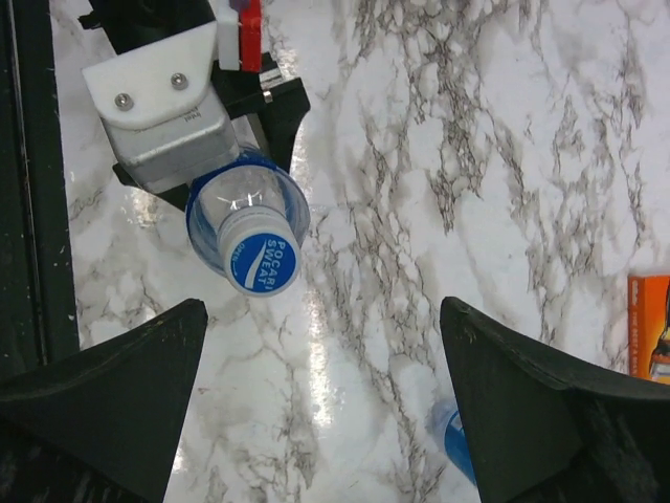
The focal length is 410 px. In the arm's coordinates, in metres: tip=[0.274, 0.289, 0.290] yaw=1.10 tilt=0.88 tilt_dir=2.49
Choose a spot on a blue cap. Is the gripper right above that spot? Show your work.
Blue cap: at (264, 262)
Where the gripper would land: (276, 270)
Offset right in the picture ≈ -0.020 m
Offset up in the picture ≈ 0.017 m
Picture right, in the arm's axes = (cos(yaw), sin(yaw)) = (cos(1.10), sin(1.10)) = (0.454, 0.891)
Picture up, in the arm's axes = (-sin(yaw), cos(yaw)) = (-0.891, 0.454)
Move = offset right · picture right + offset up · picture up = -0.020 · (0.454, 0.891) + 0.017 · (-0.891, 0.454) = (-0.024, -0.010) m
Goal = tip + move = (0.274, 0.289) + (-0.024, -0.010) = (0.250, 0.279) m
Distance to move = √((-0.024)² + (-0.010)²) = 0.026 m
Lined up (within 0.02 m)? 0.026 ≥ 0.02, so no
